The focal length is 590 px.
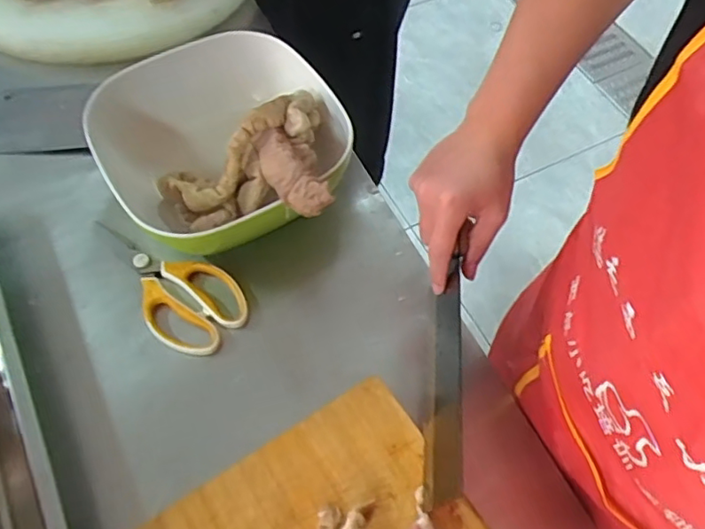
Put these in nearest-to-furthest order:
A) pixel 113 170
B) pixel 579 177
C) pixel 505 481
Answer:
pixel 505 481
pixel 113 170
pixel 579 177

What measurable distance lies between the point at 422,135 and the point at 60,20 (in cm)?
120.5

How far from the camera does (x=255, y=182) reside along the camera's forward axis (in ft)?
1.986

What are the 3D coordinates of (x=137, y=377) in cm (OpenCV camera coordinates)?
(-21.0, 11.0, 58.0)

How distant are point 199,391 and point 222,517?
126mm

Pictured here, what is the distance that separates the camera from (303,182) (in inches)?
20.50

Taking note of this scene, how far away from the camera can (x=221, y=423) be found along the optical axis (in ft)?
1.878

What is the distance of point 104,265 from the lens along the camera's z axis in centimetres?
62.9

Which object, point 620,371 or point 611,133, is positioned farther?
point 611,133

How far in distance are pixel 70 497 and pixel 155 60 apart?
454 millimetres

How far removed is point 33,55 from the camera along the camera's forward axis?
2.553 feet

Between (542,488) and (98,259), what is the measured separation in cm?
50.2

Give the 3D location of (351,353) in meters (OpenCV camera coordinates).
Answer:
(-0.001, 0.090, 0.599)

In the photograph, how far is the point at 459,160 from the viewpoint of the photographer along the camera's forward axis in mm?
493

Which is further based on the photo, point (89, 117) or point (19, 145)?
point (19, 145)

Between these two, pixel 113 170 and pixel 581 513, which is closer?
pixel 581 513

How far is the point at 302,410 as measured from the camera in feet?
1.921

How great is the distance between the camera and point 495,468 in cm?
56.6

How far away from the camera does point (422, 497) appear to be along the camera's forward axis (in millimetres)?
490

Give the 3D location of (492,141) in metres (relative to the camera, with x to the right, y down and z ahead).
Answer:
(0.114, -0.100, 0.478)

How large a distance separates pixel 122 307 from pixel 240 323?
12.4 cm

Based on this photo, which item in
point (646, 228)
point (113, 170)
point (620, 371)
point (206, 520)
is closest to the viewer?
point (646, 228)

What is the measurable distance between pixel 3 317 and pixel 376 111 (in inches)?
36.82
